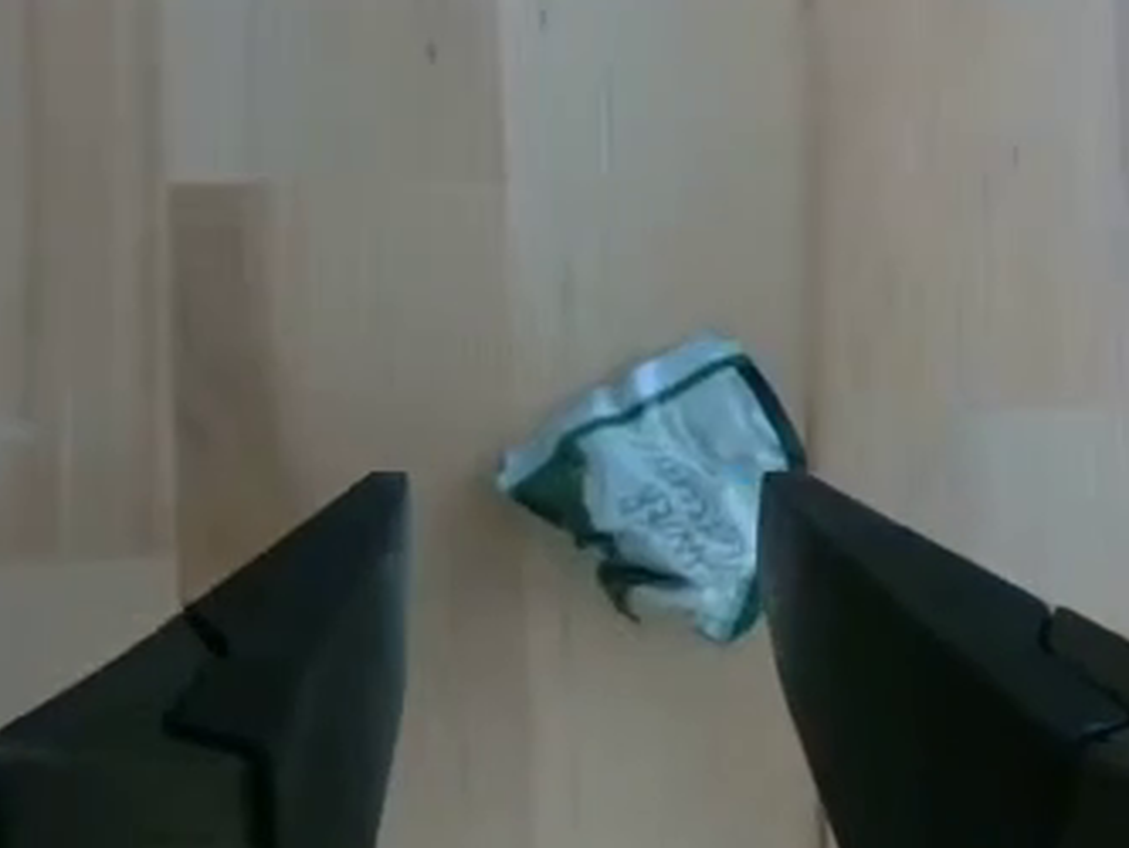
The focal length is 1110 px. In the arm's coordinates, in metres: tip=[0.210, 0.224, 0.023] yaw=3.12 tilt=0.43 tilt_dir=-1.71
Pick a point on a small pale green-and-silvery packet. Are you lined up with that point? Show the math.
Small pale green-and-silvery packet: at (642, 466)
Spot straight below the gripper: (580, 509)
Offset right in the image ≈ 0.008 m
Offset up in the image ≈ 0.005 m
Image right, in the arm's axes = (cos(yaw), sin(yaw)) = (cos(3.12), sin(3.12)) = (-1.000, 0.022)
Image up, in the arm's axes = (-sin(yaw), cos(yaw)) = (-0.022, -1.000)
Move = offset right × image right + offset up × image up = 0.008 × (-1.000, 0.022) + 0.005 × (-0.022, -1.000) = (-0.008, -0.005) m
New position = tip + move = (0.210, 0.224) + (-0.008, -0.005) = (0.202, 0.219) m
Length of the move = √((-0.008)² + (-0.005)²) = 0.009 m
Lined up (within 0.02 m)? 0.009 < 0.02, so yes
